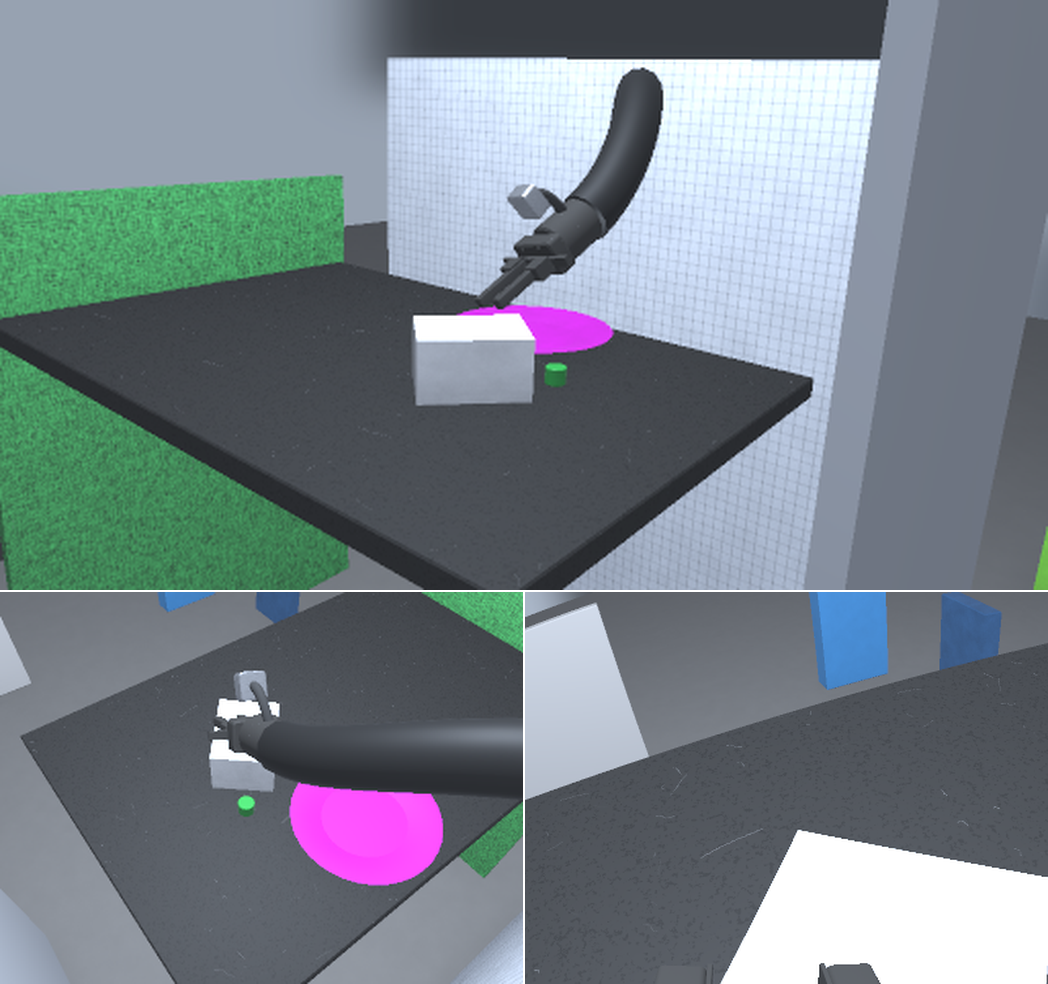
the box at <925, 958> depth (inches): 6
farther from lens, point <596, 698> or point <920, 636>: point <920, 636>
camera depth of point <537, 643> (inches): 49
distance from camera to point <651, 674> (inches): 88
